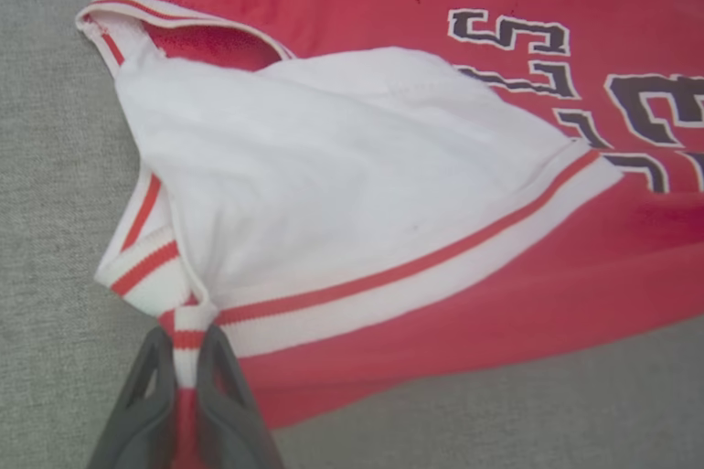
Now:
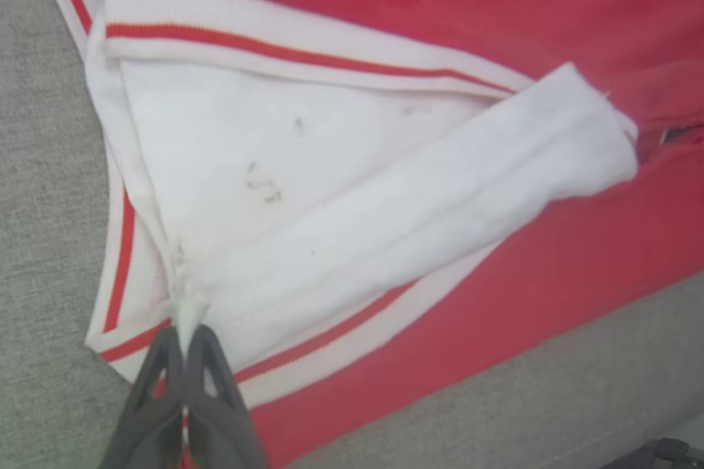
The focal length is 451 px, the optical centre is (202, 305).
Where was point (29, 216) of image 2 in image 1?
[99, 290]
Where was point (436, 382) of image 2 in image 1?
out of view
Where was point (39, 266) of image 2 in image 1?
[102, 335]
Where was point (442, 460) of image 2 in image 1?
out of view
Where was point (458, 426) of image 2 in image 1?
out of view
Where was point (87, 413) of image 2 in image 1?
out of view
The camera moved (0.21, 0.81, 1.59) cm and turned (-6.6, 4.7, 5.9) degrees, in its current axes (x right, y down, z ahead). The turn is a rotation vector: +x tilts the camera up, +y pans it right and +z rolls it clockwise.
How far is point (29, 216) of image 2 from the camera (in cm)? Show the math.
Match in image 1: (99, 290)
Lens distortion: small
With the camera's turn undone = (99, 290) rotated by (6.6, -4.7, -5.9) degrees = (54, 250)
Parallax in y = 250 - 216 = 34 px
Pixels from centre = 250 - 305 = -55 px
Depth = (focal length × move down - pixels from centre × move ahead) / parallax = (451 × 0.81 - (-55) × 1.59) / 34 = (365.31 - (-87.45)) / 34 = 452.76 / 34 = 13.3 cm
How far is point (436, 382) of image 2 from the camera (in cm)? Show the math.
Match in image 1: out of view, so can't triangulate
Depth by eye ≈ 14.1 cm
